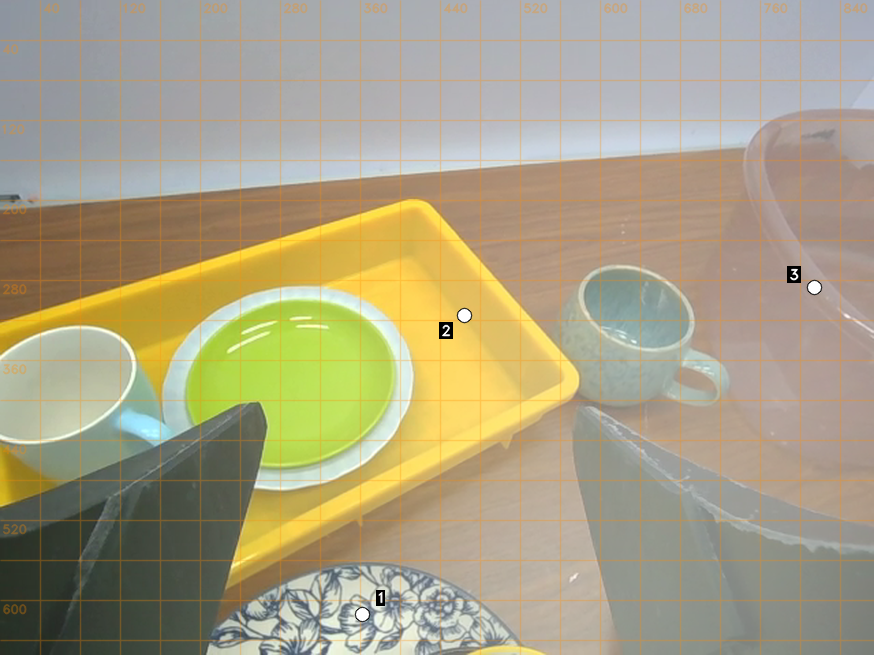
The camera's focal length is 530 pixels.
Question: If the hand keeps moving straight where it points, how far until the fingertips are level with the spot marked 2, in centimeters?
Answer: 26.2 cm

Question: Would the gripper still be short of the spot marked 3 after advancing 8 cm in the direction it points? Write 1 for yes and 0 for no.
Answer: 1

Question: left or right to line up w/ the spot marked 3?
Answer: right

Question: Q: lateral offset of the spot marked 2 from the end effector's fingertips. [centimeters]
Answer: right by 2.8 cm

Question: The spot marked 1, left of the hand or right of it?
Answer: left

